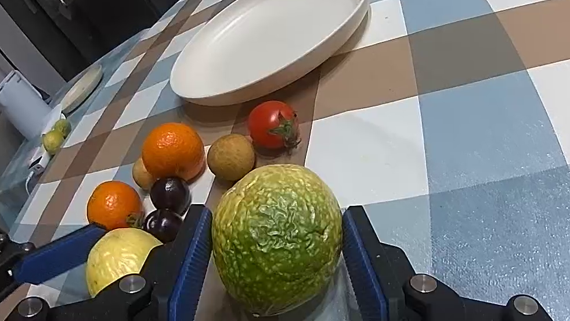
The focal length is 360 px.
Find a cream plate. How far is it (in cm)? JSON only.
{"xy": [274, 35], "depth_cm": 32.6}
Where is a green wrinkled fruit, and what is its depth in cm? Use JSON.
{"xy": [277, 231], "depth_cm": 9.8}
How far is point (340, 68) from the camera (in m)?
0.24
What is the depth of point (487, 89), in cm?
16.3
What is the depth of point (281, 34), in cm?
32.0
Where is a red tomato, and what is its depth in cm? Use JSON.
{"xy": [274, 121], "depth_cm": 19.8}
